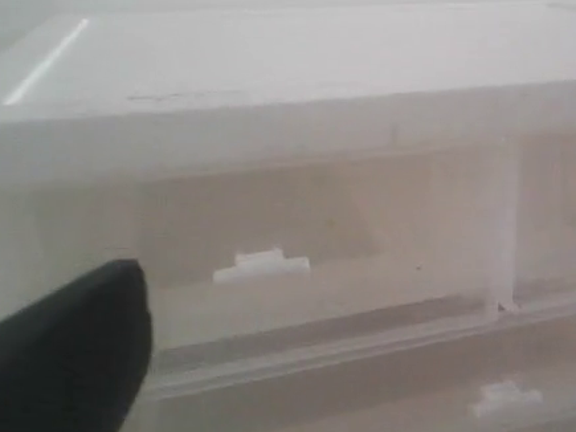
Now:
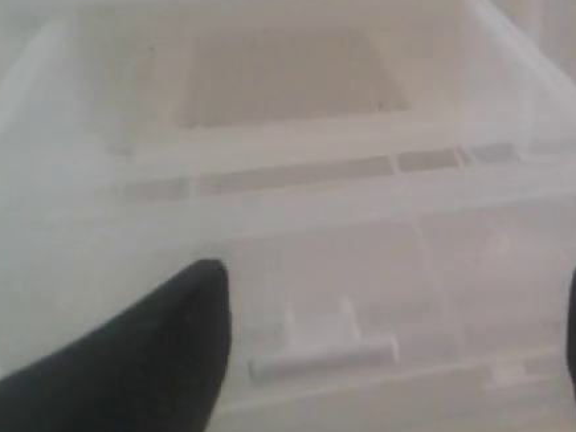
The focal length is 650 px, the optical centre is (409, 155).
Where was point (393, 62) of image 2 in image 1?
[369, 217]
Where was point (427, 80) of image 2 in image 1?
[402, 232]
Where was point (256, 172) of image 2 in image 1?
[219, 341]
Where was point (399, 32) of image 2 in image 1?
[375, 186]
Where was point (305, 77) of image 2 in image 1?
[276, 237]
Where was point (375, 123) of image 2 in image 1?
[349, 280]
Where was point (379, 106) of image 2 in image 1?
[353, 262]
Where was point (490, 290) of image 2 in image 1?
out of view
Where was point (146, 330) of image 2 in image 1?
on the gripper
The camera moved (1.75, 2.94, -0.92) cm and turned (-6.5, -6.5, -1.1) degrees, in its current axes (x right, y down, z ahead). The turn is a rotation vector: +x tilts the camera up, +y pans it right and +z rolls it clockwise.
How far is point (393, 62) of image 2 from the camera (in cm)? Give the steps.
Match in image 1: (369, 217)
Lens distortion: small
With the camera's turn undone = (369, 217) rotated by (6.5, 6.5, 1.1) degrees = (442, 143)
Disparity in y = 143 − 62 = 81 px
Pixels from centre = 143 − 155 = -12 px
Depth = (focal length × move down − pixels from centre × move ahead) ÷ disparity = (650 × 2.94 − (-12) × (-0.92)) ÷ 81 = (1911 − 11.04) ÷ 81 = 1899.96 ÷ 81 = 23.5 cm
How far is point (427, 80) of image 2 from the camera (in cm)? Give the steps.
Match in image 1: (402, 232)
Lens distortion: small
With the camera's turn undone = (402, 232) rotated by (6.5, 6.5, 1.1) degrees = (475, 159)
Disparity in y = 159 − 80 = 79 px
Pixels from centre = 159 − 155 = 4 px
Depth = (focal length × move down − pixels from centre × move ahead) ÷ disparity = (650 × 2.94 − 4 × (-0.92)) ÷ 79 = (1911 − (-3.68)) ÷ 79 = 1914.68 ÷ 79 = 24.2 cm
